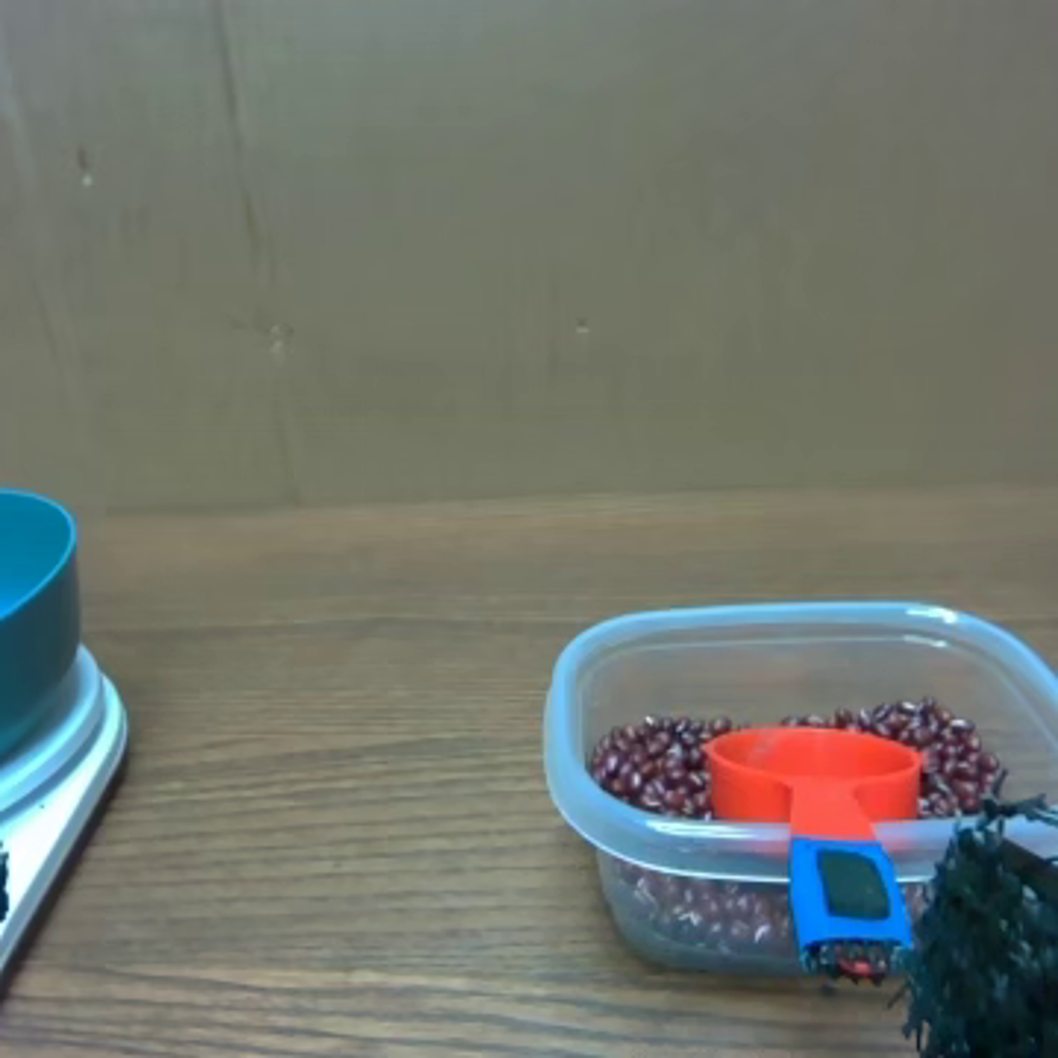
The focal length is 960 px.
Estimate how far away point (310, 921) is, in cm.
32.6
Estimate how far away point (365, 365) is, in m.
0.603
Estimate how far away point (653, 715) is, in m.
0.353
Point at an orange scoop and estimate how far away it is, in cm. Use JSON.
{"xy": [850, 792], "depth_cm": 25.9}
